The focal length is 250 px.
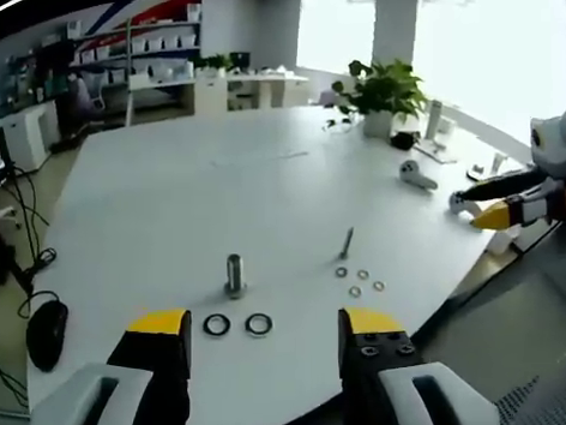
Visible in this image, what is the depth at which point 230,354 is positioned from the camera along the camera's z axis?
264mm

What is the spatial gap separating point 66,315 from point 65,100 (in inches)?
166.81

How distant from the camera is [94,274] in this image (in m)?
0.318

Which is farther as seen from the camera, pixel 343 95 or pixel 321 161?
pixel 343 95

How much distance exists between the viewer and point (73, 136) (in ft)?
9.385

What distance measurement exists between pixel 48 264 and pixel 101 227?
14.0cm

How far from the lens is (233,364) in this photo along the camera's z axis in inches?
10.00

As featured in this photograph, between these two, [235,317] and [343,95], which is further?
[343,95]

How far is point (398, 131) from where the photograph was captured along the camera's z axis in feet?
3.406

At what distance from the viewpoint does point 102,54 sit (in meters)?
3.586

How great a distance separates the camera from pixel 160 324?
0.086 meters

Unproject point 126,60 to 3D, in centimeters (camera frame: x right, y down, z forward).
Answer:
(-322.1, -316.8, 387.9)

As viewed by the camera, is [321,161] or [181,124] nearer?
[321,161]

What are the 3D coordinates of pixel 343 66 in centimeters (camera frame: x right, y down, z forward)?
(93.3, -210.5, 322.2)

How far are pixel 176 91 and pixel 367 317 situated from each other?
5.470 meters

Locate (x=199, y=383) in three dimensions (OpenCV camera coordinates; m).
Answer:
(-0.087, 0.193, 0.227)

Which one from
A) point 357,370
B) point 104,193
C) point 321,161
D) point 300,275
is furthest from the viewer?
point 321,161

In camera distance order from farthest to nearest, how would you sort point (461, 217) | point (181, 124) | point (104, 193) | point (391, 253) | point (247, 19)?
point (247, 19), point (181, 124), point (461, 217), point (104, 193), point (391, 253)

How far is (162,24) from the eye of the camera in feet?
12.558

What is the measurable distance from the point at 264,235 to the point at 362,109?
2.477 ft

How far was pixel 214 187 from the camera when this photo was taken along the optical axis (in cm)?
57.1

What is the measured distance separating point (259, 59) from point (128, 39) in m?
3.037

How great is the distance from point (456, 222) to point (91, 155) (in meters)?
1.141
